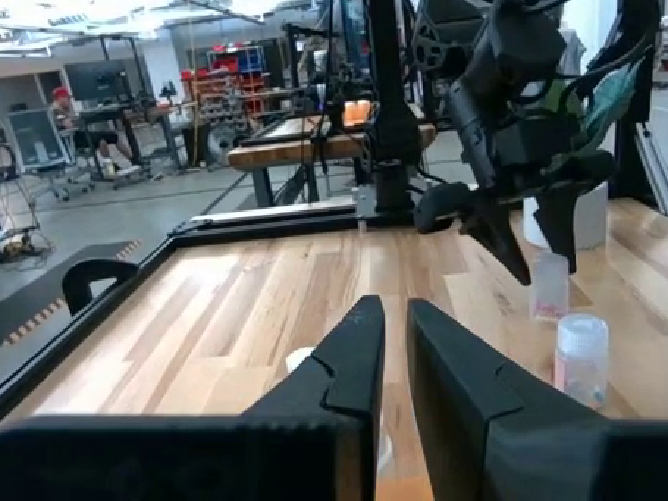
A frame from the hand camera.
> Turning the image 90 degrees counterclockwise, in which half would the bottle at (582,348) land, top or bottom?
Top.
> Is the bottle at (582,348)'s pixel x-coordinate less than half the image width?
No.
